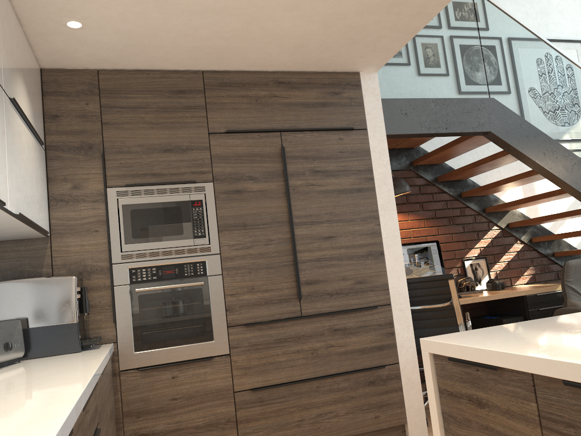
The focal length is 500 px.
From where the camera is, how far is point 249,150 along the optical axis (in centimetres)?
308

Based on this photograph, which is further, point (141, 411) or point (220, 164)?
point (220, 164)

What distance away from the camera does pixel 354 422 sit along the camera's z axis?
3.01 meters

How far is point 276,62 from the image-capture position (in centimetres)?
309

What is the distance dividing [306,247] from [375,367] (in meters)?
0.85

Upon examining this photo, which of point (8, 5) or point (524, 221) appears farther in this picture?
point (524, 221)

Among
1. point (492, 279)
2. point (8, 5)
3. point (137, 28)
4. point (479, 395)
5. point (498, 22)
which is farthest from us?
point (492, 279)

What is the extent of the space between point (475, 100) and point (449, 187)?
1.37 metres

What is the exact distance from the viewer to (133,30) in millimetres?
2528

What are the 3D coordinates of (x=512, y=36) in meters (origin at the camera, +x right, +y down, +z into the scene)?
(1.79, -1.46, 4.05)

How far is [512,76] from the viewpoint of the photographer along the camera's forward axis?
3.99m

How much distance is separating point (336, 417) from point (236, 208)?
4.53 feet

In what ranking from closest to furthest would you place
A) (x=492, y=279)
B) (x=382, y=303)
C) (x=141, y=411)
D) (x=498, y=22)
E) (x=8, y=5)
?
(x=8, y=5) → (x=141, y=411) → (x=382, y=303) → (x=498, y=22) → (x=492, y=279)

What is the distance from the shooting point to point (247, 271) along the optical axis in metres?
2.97

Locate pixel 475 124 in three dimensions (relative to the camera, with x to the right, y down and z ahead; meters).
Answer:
(1.38, -0.70, 3.77)

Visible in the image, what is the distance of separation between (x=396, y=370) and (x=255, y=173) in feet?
4.93

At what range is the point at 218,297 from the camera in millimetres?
2898

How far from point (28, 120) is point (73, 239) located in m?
0.71

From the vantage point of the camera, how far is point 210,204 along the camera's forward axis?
296 centimetres

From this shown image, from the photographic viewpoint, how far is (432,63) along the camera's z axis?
149 inches

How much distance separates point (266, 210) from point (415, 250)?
6.85ft

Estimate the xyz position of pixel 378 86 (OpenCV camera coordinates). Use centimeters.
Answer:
(60, -89, 340)

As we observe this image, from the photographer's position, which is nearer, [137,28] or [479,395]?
[479,395]
